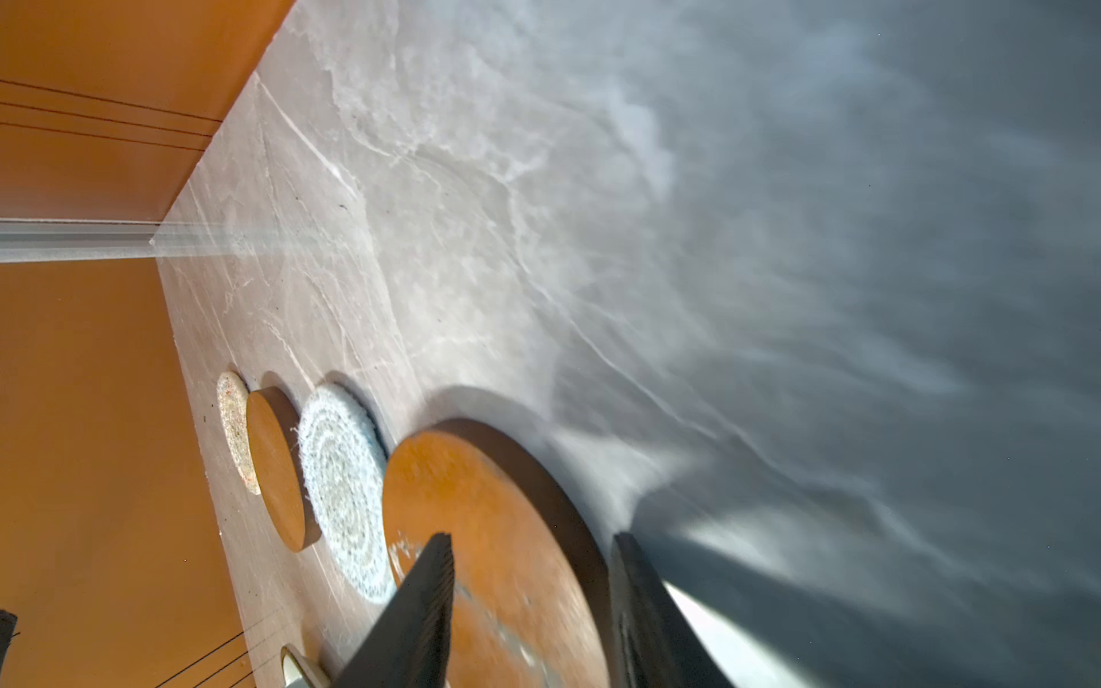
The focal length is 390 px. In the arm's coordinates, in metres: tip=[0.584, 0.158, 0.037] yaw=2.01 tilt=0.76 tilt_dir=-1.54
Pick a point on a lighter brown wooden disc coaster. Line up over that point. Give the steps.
Lighter brown wooden disc coaster: at (273, 417)
Spot straight below the gripper: (549, 538)
Error right in the image ≈ -0.224 m
Error up in the image ≈ -0.028 m (measured in the arm's xy plane; from this camera angle, the point appears above the landing spot)
Image right, in the arm's axes = (cos(yaw), sin(yaw)) = (cos(2.01), sin(2.01)) = (-0.425, 0.905)
Image up, in the arm's axes = (-sin(yaw), cos(yaw)) = (-0.905, -0.425)
Move = error right × image right + error up × image up = -0.224 × (-0.425, 0.905) + (-0.028) × (-0.905, -0.425) = (0.121, -0.191) m
Target = tip + move = (0.584, 0.158) + (0.121, -0.191) = (0.705, -0.033) m
Length of the move = √(0.121² + (-0.191)²) = 0.226 m
Already lined up (within 0.02 m)? 0.226 ≥ 0.02, so no
